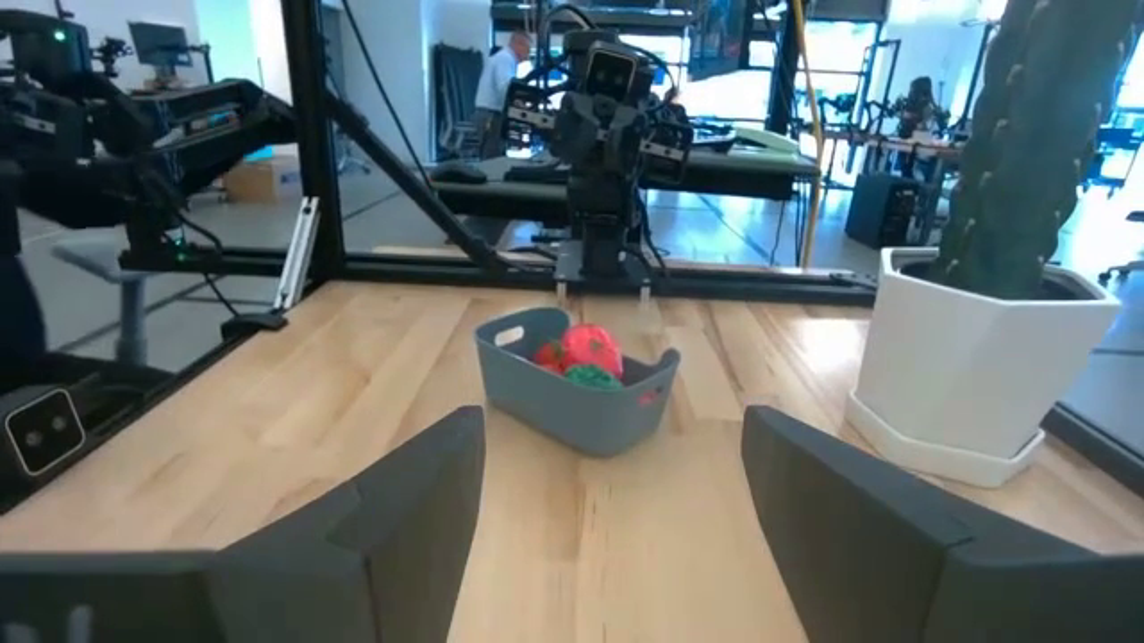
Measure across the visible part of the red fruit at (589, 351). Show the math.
Actual size ≈ 4.3 cm
Endpoints: (563, 351), (619, 351)
Size in the image = 619 − 563 = 56 px
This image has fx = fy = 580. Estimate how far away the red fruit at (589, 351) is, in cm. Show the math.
Depth = focal length × actual size / size in the image = 580 × 4.3 / 56 = 44.5 cm
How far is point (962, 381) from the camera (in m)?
0.378
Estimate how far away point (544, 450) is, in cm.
42.0
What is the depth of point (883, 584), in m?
0.068
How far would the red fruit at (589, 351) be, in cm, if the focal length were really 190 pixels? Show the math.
Depth = focal length × actual size / size in the image = 190 × 4.3 / 56 = 14.6 cm
